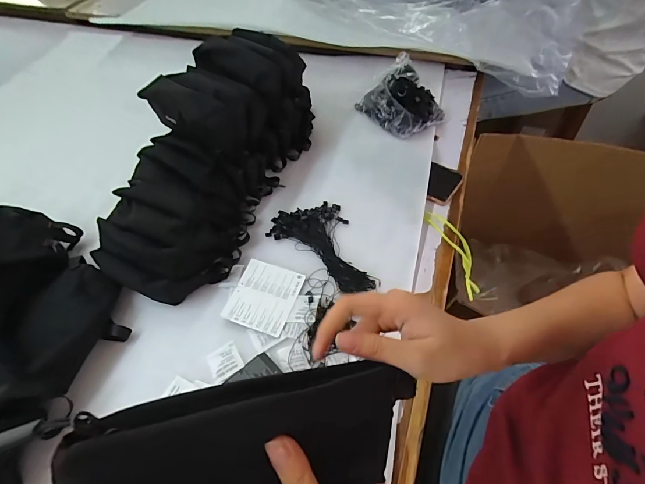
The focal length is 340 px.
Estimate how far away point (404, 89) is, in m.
0.641
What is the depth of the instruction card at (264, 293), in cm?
48.9
